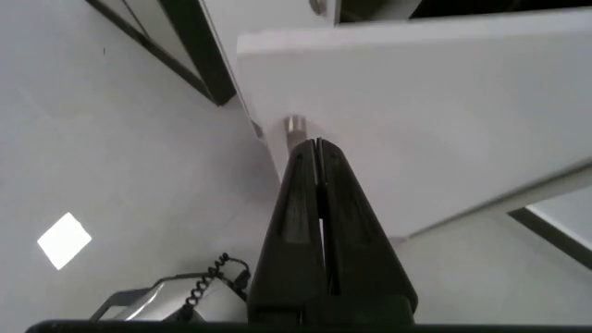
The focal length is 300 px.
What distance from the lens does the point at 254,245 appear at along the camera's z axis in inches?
37.84

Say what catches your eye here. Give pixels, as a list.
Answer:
- door handle (295,125)
- coiled cable (208,277)

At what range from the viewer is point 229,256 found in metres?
0.965

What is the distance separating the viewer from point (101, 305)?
38.22 inches

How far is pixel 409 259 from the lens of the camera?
0.945 meters
